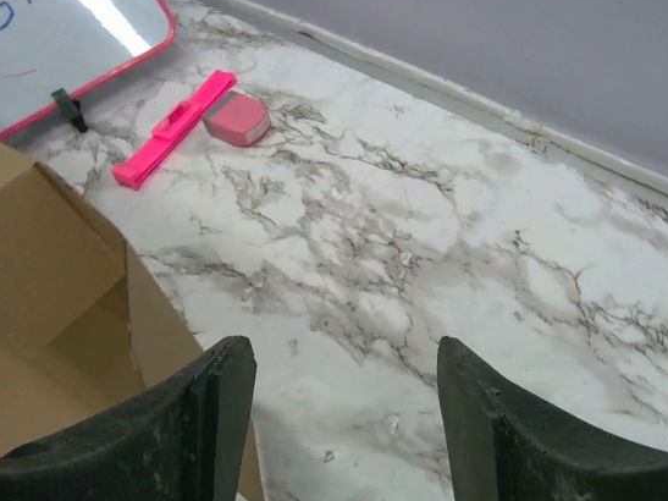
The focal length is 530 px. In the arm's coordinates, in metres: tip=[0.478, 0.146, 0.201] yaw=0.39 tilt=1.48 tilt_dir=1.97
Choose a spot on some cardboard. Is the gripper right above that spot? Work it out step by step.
Cardboard: at (90, 326)
Going straight down, the gripper lands at: (393, 499)
Offset right in the picture ≈ -0.222 m
Offset up in the picture ≈ 0.127 m
Picture right, in the arm's axes = (cos(yaw), sin(yaw)) = (cos(0.39), sin(0.39)) = (0.925, 0.380)
Picture up, in the arm's axes = (-sin(yaw), cos(yaw)) = (-0.380, 0.925)
Move = offset right × picture right + offset up × picture up = -0.222 × (0.925, 0.380) + 0.127 × (-0.380, 0.925) = (-0.254, 0.033) m
Target = tip + move = (0.478, 0.146) + (-0.254, 0.033) = (0.224, 0.179) m
Distance to move = √((-0.254)² + 0.033²) = 0.256 m
Lined up (within 0.02 m)? 0.256 ≥ 0.02, so no
